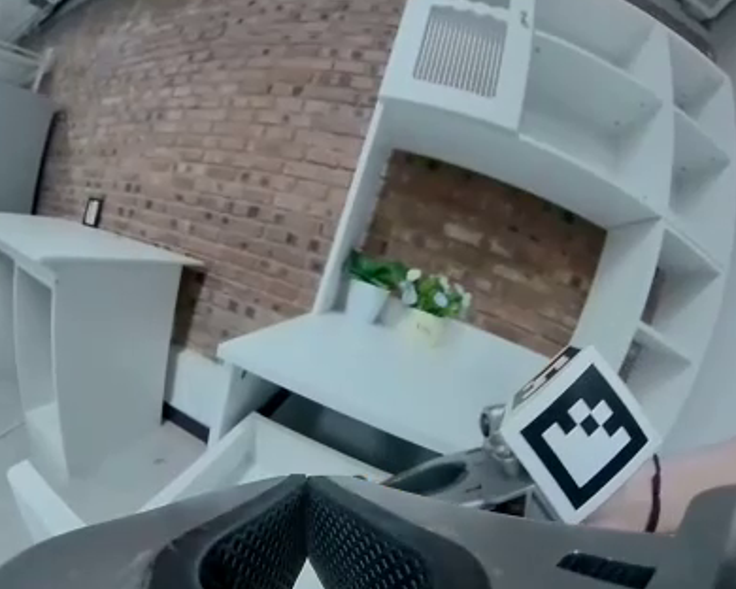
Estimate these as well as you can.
distance from camera to the surface at 87,344? Reply in plain English.
Answer:
Close to 53.8 cm.
camera to the surface at 142,471 distance pls
Reply in plain English.
Answer:
It's roughly 69.6 cm from the lens.
Given the surface at 282,252 and the surface at 436,312, return the one closer to the camera. Reply in plain English.
Answer:
The closer one is the surface at 436,312.
The surface at 66,412 — depth? Reply in plain English.
Answer:
About 47.8 cm.
Tell me the distance from the camera to the surface at 314,72. Reply in plain English.
Answer:
Close to 90.8 cm.
Estimate the distance that separates the surface at 314,72 and the surface at 282,252. Reply in plain English.
Answer:
The distance is about 66.9 cm.
Compute the depth of the surface at 389,401 in camera coordinates. Reply in plain English.
Answer:
The surface at 389,401 sits about 31.0 cm away.
how far is the surface at 87,344 from the surface at 389,401 in real life
Reply in plain English.
Answer:
Somewhere around 81.6 cm.
